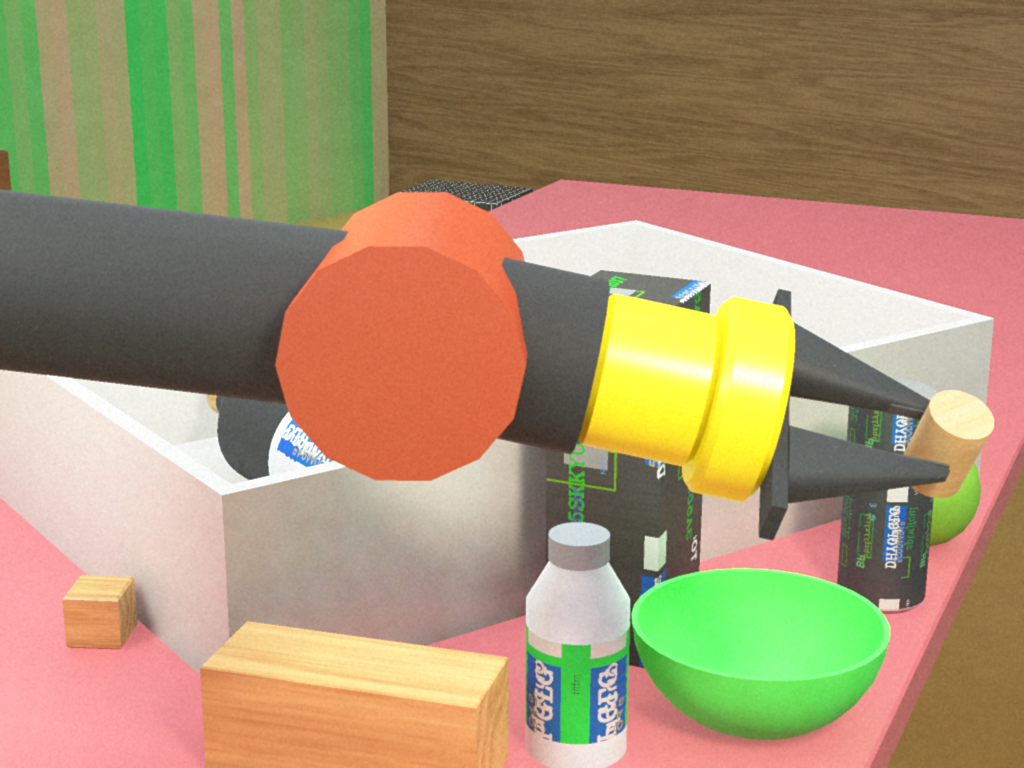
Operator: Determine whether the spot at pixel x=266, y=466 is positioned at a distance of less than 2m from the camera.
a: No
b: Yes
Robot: b
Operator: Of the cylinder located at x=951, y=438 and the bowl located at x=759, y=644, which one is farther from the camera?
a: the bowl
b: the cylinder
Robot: a
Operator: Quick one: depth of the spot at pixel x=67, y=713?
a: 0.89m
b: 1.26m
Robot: a
